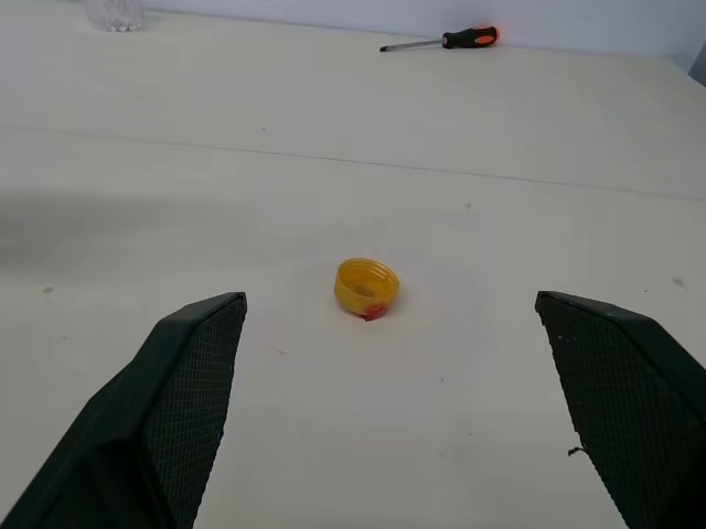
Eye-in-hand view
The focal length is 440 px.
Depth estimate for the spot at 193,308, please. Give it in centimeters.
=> Estimated at 8.7 centimeters.
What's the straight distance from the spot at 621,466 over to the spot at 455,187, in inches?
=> Around 10.2 inches.
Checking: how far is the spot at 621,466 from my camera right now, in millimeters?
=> About 72 millimeters from the camera.
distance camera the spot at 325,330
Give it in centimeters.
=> It's roughly 20.1 centimeters from the lens.
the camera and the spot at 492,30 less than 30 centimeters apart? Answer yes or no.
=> No.
